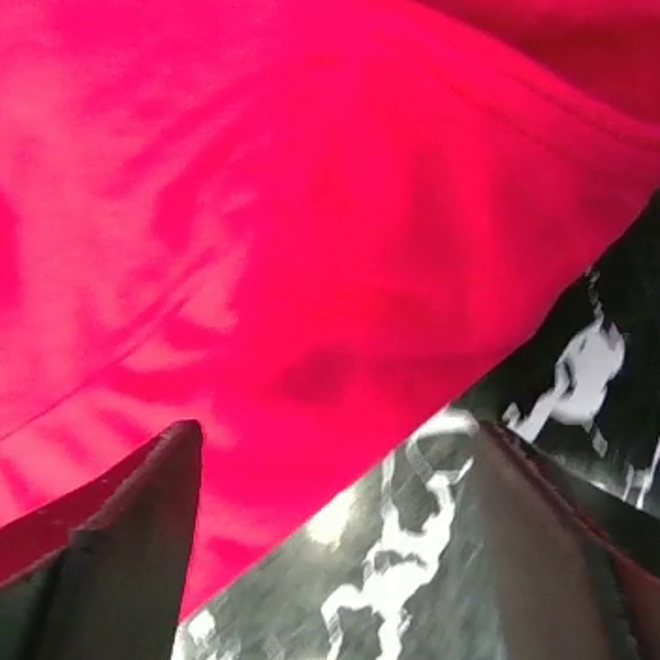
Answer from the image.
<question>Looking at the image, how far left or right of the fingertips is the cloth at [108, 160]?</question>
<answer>Left by 2.0 inches.</answer>
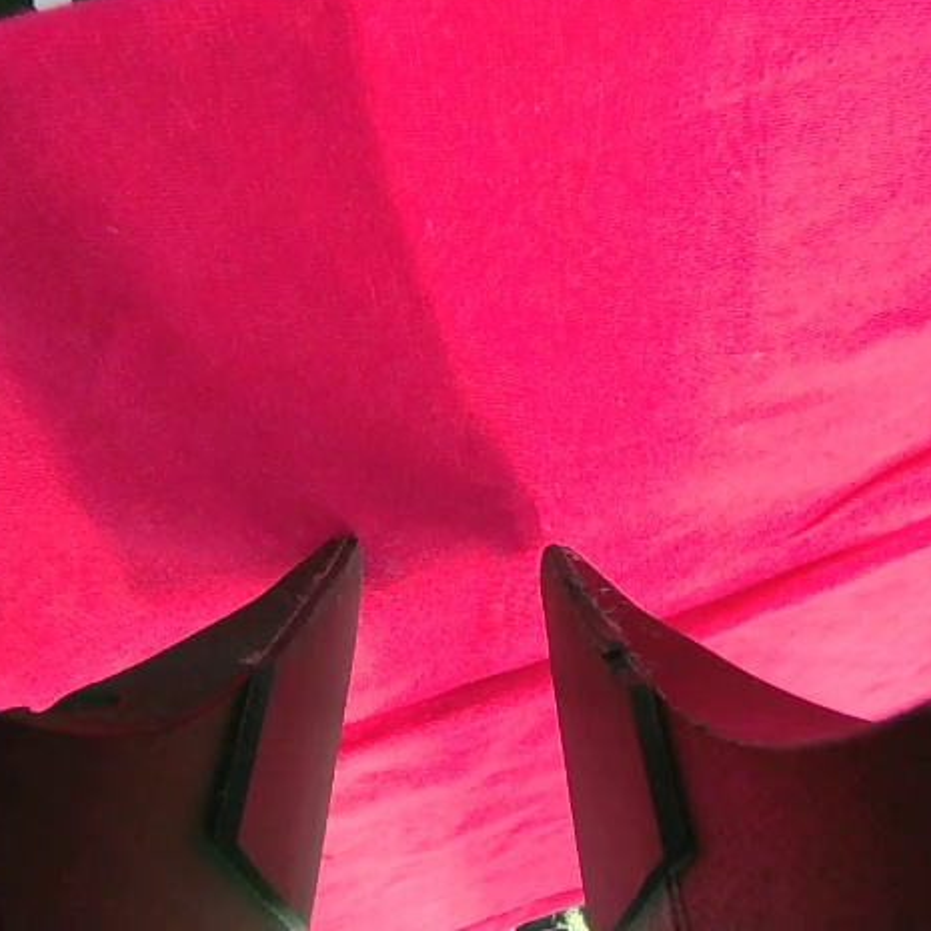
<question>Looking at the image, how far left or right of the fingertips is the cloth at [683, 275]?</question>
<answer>Right by 1.6 inches.</answer>
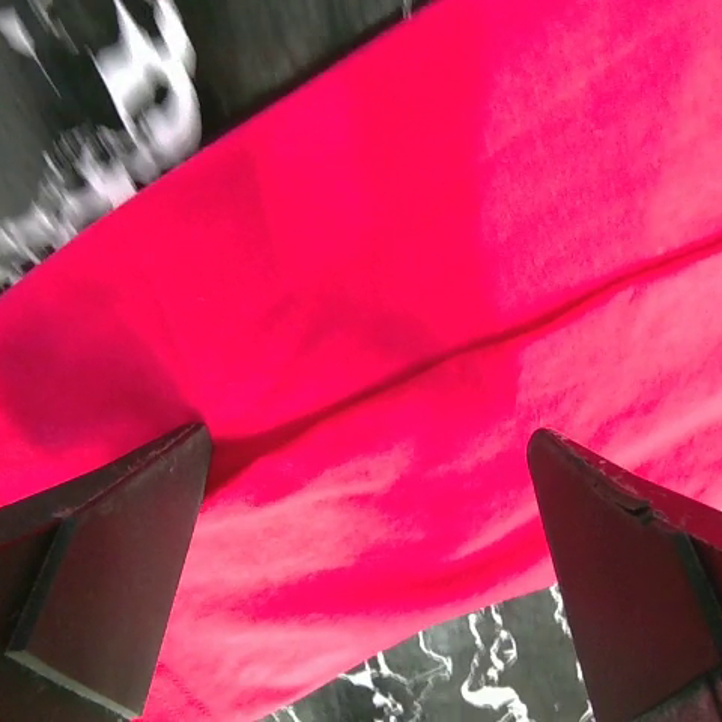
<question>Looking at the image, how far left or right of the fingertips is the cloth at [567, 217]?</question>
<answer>Right by 1.8 inches.</answer>
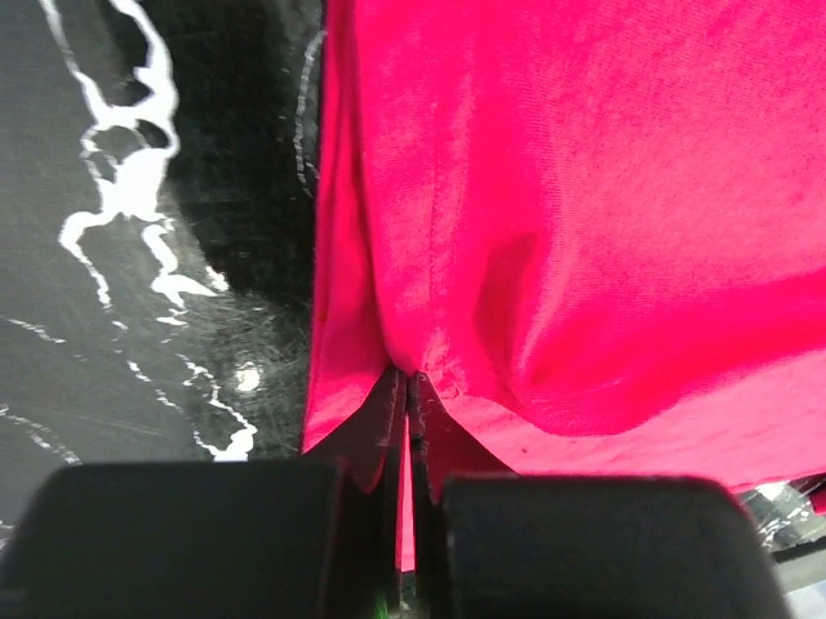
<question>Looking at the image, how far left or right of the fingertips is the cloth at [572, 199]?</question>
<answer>Right by 1.7 inches.</answer>
